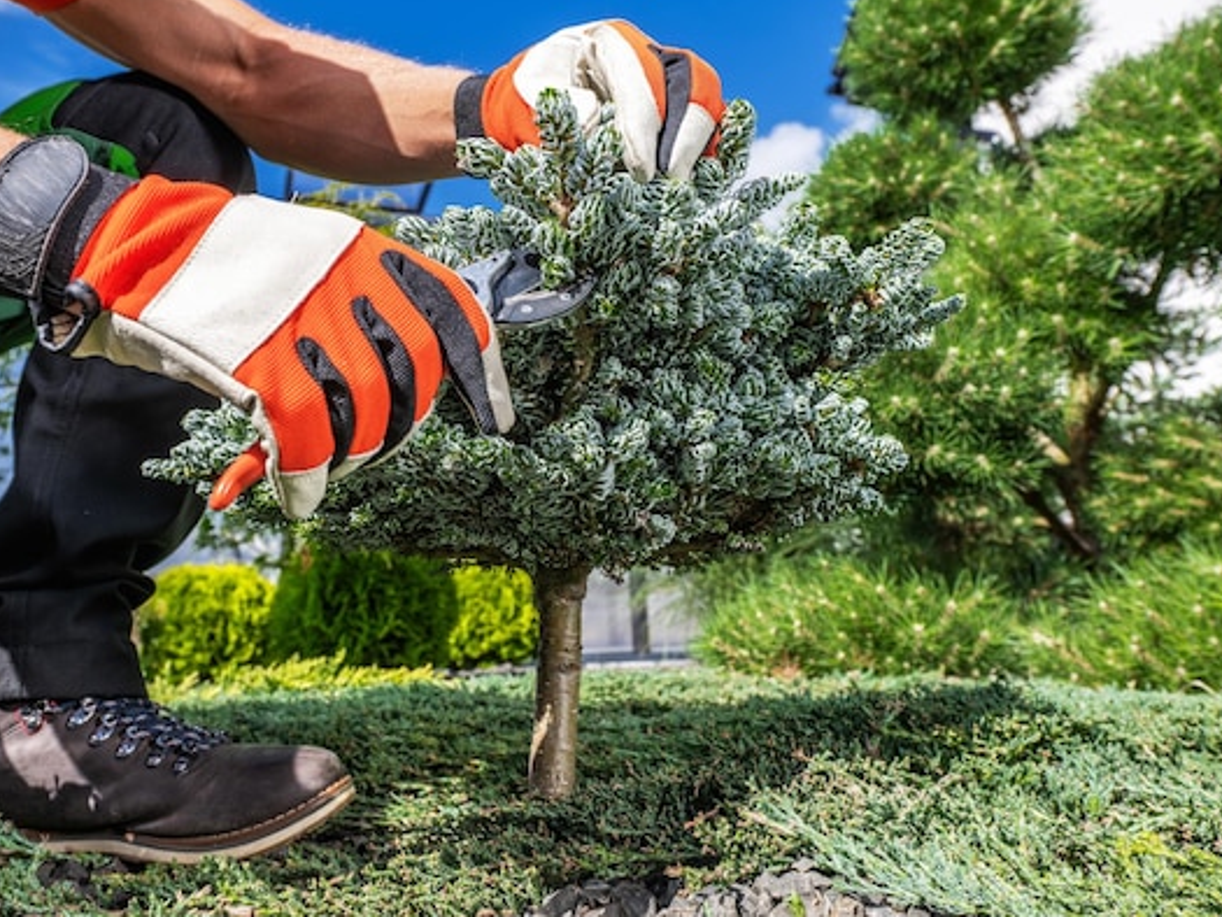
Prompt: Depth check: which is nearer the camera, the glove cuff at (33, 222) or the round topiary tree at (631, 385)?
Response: The glove cuff

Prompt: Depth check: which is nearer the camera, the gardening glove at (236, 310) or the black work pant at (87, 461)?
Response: The gardening glove

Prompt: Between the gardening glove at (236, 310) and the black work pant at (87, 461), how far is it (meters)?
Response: 0.344 meters

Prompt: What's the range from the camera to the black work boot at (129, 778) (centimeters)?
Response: 104.4 centimeters

